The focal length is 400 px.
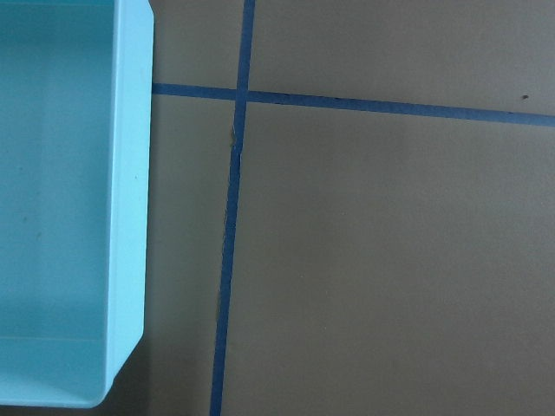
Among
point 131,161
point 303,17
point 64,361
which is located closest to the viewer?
point 131,161

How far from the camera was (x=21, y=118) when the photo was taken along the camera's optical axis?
1.183 feet

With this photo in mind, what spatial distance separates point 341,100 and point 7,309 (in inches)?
14.11

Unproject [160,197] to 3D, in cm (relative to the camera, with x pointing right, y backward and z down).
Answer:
(-10.8, -36.7, -0.9)

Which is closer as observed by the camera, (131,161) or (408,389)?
(131,161)

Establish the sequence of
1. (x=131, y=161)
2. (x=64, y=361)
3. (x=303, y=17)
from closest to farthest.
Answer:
(x=131, y=161) < (x=64, y=361) < (x=303, y=17)

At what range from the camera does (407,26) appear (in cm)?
37.0

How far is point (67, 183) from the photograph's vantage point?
362mm

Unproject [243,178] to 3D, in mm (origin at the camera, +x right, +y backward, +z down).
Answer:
(-32, -368, -26)

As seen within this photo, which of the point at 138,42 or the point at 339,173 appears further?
the point at 339,173

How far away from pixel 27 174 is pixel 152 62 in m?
0.151

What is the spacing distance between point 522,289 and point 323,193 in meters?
0.207

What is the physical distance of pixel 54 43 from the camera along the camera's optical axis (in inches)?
14.22

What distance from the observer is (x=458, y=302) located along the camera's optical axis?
1.221 feet

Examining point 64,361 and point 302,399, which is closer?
point 64,361

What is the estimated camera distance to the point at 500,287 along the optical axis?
0.373 metres

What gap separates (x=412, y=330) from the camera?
0.371 meters

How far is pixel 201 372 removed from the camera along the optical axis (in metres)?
0.368

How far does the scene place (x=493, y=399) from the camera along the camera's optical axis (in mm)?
373

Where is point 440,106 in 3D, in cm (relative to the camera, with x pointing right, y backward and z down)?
(15.0, -37.1, -9.3)

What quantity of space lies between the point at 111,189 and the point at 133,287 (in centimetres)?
10.1

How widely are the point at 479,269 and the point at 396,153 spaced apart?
13.3 cm

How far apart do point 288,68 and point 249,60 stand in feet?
0.120
